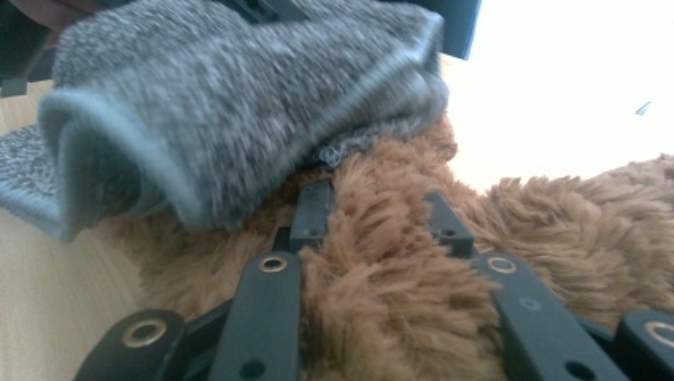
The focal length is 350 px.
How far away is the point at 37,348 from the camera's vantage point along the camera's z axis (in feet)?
0.500

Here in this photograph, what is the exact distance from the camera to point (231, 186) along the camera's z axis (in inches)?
3.42

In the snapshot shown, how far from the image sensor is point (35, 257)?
19.1cm

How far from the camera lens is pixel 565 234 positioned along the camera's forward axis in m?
0.113

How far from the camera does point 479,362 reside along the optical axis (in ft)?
0.198

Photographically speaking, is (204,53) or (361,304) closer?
(361,304)

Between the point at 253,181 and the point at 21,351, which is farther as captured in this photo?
the point at 21,351

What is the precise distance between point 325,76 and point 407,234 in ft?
0.212

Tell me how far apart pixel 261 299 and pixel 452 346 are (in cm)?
3.6

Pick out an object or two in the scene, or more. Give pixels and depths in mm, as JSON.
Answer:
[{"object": "brown plush toy", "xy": [382, 302], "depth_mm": 69}]

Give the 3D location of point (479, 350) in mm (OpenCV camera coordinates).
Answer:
(26, 29, 62)

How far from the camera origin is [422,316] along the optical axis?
66 mm

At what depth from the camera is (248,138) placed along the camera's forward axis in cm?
10.6

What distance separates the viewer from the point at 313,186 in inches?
4.05

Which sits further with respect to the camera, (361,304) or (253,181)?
(253,181)

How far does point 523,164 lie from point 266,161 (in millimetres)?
271

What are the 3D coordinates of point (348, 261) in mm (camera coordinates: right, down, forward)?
(3, 16, 77)

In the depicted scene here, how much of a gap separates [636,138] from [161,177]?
17.30 inches
